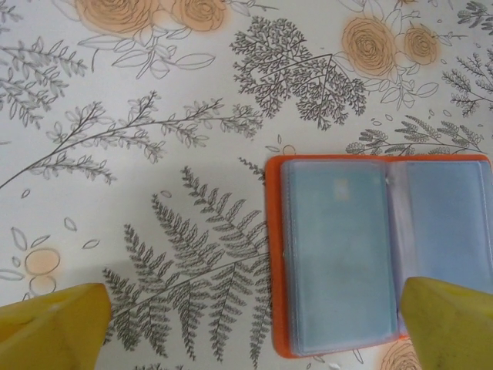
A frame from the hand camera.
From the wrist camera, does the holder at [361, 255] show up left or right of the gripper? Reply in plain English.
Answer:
The holder at [361, 255]? right.
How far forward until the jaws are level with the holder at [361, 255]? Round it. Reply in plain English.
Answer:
Around 5 cm forward.
